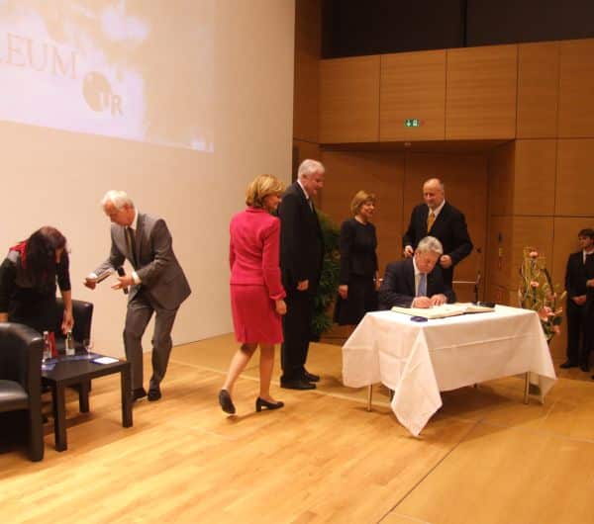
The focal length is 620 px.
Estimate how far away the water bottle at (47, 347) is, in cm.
357.6
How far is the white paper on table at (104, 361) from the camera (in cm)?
354.9
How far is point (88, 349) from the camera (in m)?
3.795
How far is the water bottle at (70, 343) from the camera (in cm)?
367.6
